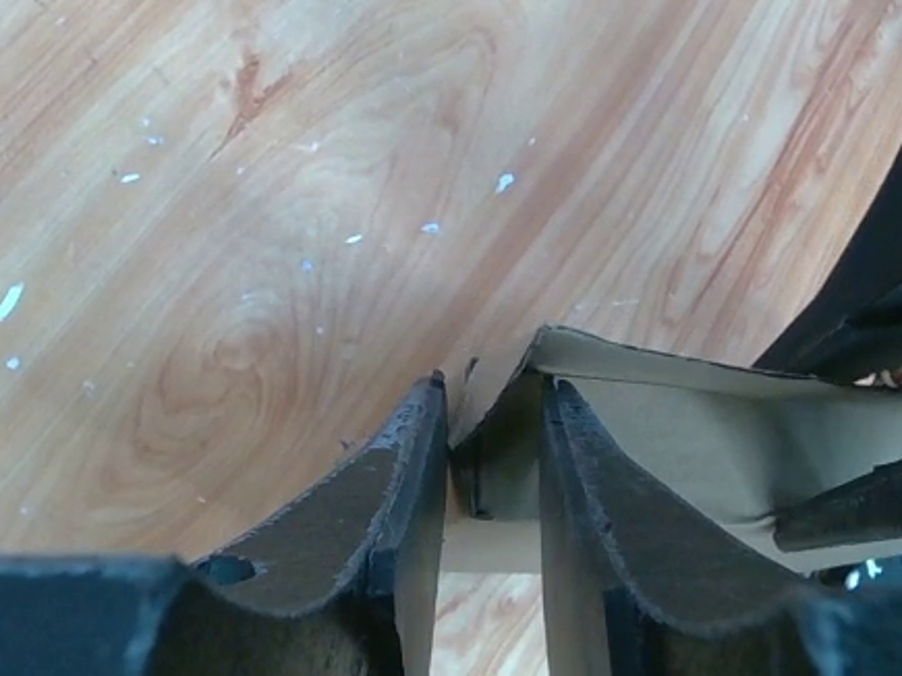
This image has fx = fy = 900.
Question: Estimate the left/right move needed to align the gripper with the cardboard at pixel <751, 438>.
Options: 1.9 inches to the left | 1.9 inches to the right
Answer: 1.9 inches to the right

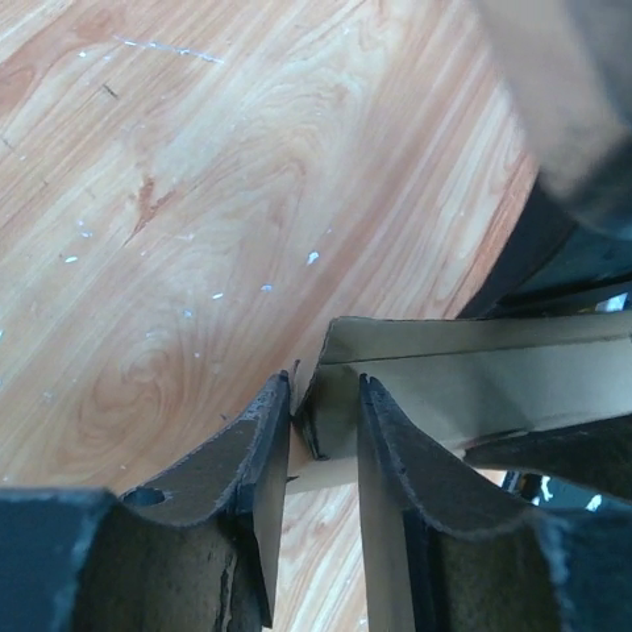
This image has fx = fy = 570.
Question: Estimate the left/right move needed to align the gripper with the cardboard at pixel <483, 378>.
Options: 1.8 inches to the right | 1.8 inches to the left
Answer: 1.8 inches to the right

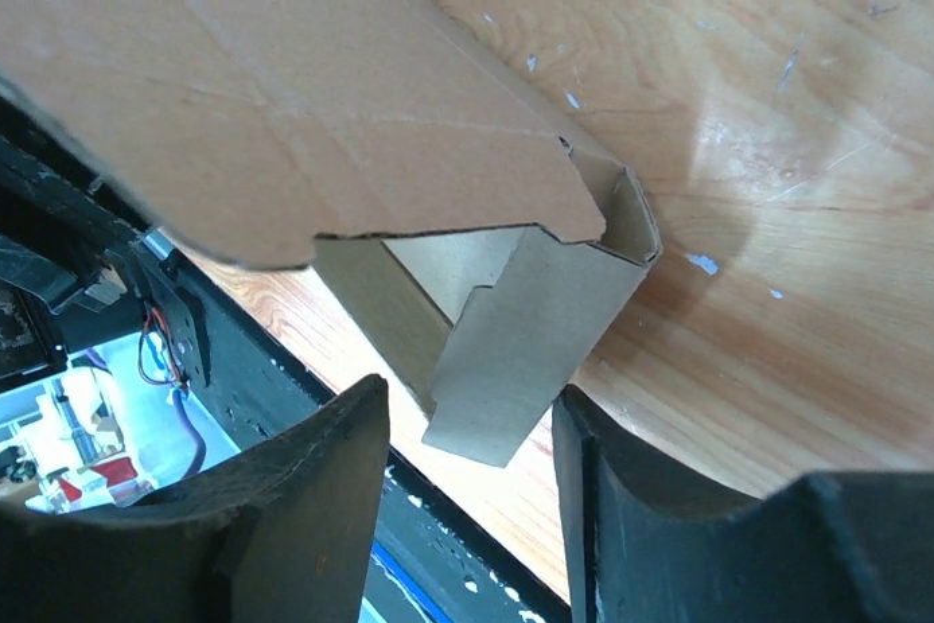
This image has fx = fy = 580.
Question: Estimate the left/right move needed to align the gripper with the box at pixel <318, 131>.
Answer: 0.5 inches to the left

